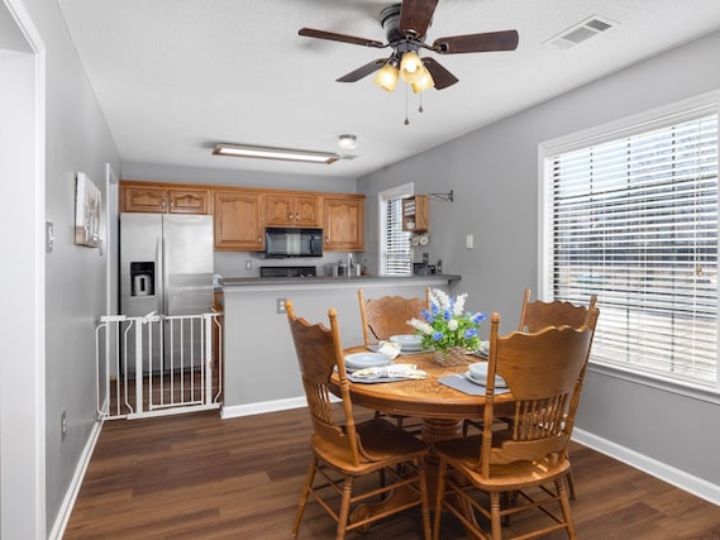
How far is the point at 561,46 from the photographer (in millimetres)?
2568

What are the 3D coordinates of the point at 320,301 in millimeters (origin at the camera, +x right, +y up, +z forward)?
(-334, -273, 4034)

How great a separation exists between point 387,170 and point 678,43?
372cm

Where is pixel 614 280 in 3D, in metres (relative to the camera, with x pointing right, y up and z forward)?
(1.68, -0.07, 3.02)

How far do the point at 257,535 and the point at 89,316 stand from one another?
6.08 feet

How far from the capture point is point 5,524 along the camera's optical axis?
5.77 feet

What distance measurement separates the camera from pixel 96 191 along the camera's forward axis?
3278 mm

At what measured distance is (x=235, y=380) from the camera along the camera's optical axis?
3.78 meters

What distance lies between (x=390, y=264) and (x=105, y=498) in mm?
4158

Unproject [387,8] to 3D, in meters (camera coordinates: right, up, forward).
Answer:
(0.13, 1.22, 2.16)

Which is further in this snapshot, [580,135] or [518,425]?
[580,135]

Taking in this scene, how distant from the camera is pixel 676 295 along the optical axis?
2631mm

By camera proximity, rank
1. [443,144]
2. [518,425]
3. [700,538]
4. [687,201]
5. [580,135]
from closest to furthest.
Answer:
[518,425] → [700,538] → [687,201] → [580,135] → [443,144]

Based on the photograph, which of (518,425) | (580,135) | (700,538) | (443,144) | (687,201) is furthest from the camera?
(443,144)

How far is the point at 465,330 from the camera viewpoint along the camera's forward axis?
2.21m

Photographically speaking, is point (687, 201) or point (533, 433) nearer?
point (533, 433)

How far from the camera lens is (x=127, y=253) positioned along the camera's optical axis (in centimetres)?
517

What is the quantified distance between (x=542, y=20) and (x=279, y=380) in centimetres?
313

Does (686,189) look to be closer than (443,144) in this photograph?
Yes

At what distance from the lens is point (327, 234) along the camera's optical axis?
6488mm

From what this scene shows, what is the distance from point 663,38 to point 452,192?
225 cm

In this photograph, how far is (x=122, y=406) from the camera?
4043 millimetres

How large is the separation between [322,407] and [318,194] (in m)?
4.71
